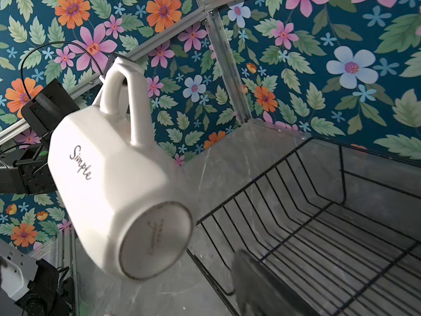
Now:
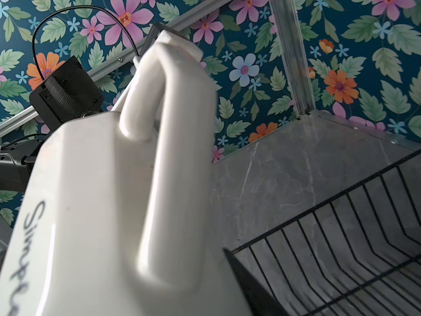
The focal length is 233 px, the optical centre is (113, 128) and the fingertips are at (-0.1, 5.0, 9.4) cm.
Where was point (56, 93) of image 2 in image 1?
[45, 104]
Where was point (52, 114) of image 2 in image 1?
[40, 124]
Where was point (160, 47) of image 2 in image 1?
[118, 65]
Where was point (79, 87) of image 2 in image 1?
[62, 102]
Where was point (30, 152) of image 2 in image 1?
[19, 157]
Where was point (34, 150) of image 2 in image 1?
[23, 155]
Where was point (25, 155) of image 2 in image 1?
[15, 160]
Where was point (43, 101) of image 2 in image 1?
[33, 113]
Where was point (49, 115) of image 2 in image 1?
[38, 125]
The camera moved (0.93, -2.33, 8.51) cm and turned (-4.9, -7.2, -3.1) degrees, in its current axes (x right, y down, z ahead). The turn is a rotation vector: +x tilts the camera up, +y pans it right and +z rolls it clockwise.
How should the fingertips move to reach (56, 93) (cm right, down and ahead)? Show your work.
Same point in image 1: (45, 104)
Lens distortion: small
Corrected for the turn = (45, 104) rotated by (4.9, 7.2, 3.1) degrees = (77, 82)
Disparity in x = 77 - 56 = 21 px
Pixels from centre = 77 - 113 = -36 px
Depth = (focal length · move right - pixels from centre · move ahead) / disparity = (233 · 0.93 - (-36) · 8.51) / 21 = (216.69 - (-306.36)) / 21 = 523.05 / 21 = 24.9 cm
Right of the camera ≈ -6.2 cm
Down from the camera ≈ -3.6 cm
Offset = (right, down, depth) - fingertips = (-6.2, -3.6, 24.9) - (-0.1, 5.0, 9.4) = (-6.1, -8.6, 15.5) cm
Between the fingers? no
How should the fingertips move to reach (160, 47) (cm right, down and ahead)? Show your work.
Same point in image 1: (118, 65)
Lens distortion: small
Corrected for the turn = (118, 65) rotated by (4.9, 7.2, 3.1) degrees = (152, 43)
Disparity in x = 152 - 160 = -8 px, too small to triangulate
Depth ≈ 7.9 cm
Right of the camera = (x - centre x) · depth / focal length = (160 - 113) · 7.9 / 233 = 1.6 cm
Down from the camera = (y - centre y) · depth / focal length = (47 - 128) · 7.9 / 233 = -2.7 cm
Offset = (right, down, depth) - fingertips = (1.6, -2.7, 7.9) - (-0.1, 5.0, 9.4) = (1.7, -7.7, -1.5) cm
Between the fingers? no
